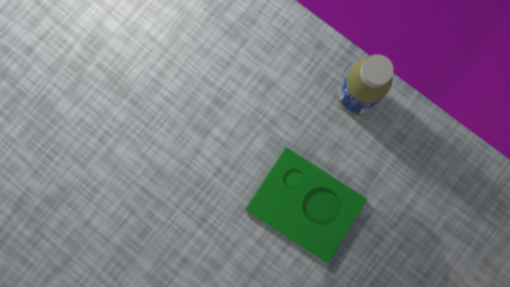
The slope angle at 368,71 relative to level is 1 degree.
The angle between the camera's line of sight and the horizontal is 81 degrees.
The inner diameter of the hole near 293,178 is 1 inch.
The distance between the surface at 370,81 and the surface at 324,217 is 7 inches.
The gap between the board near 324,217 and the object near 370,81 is 3 inches.
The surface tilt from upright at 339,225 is 90 degrees.
